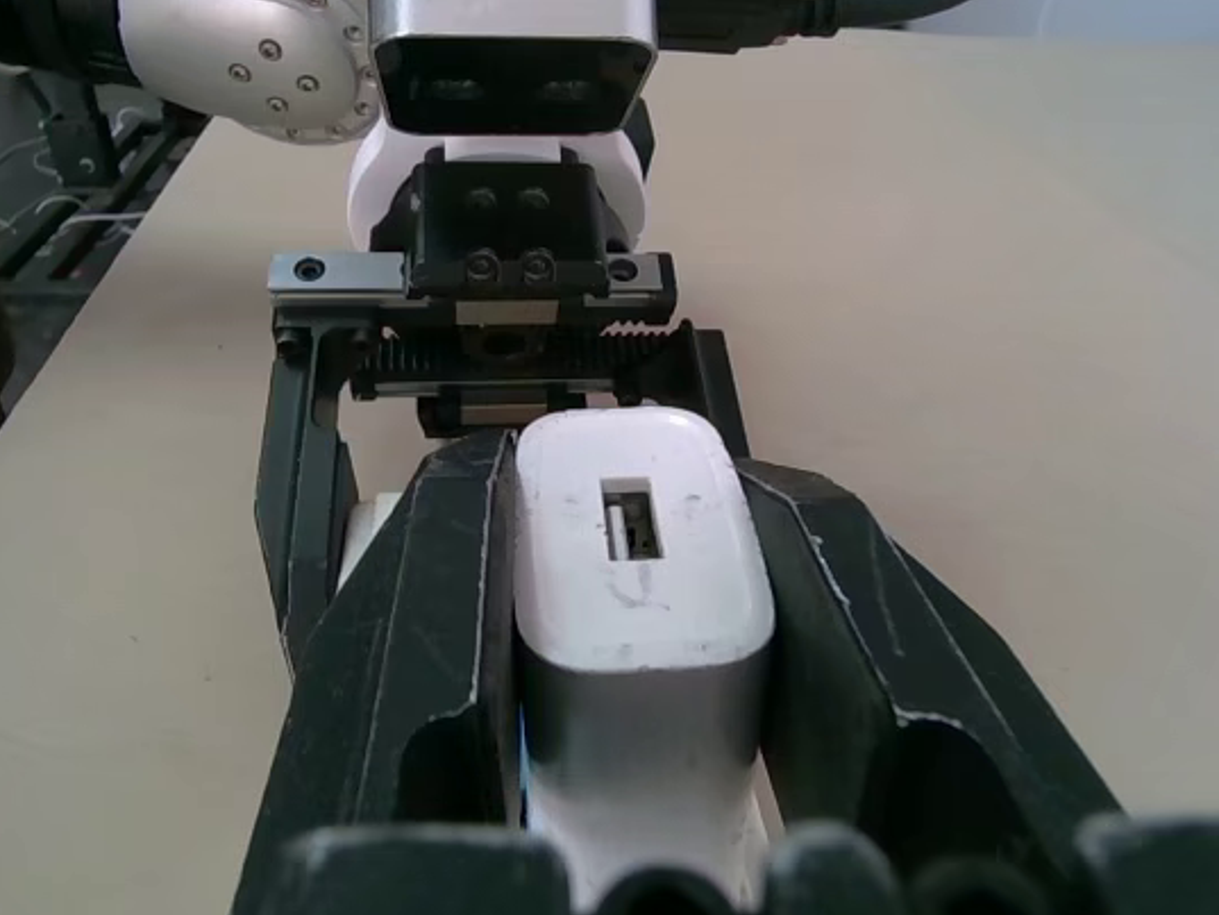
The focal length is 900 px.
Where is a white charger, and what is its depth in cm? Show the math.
Pixel: (639, 618)
Edge pixels: (524, 656), (769, 652)
Size in the image = sqrt((769 - 524)^2 + (656 - 652)^2) = 245 px
Physical size ≈ 2.0 cm
Depth = focal length * physical size / size in the image = 900 * 2.0 / 245 = 7.3 cm
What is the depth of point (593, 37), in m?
0.120
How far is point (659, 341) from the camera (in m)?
0.175
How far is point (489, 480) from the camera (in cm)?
8.1
